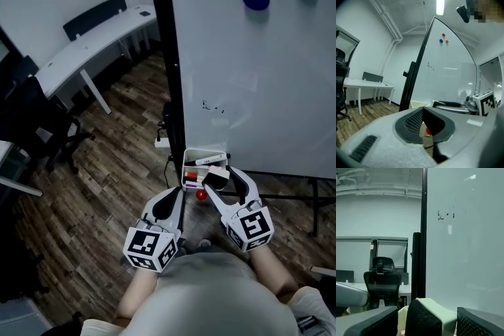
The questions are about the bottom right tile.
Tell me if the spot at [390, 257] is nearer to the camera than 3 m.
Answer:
yes
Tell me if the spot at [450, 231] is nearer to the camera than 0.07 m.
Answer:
no
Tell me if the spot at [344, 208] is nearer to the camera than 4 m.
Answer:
yes
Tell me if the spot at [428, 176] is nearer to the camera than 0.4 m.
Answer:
yes
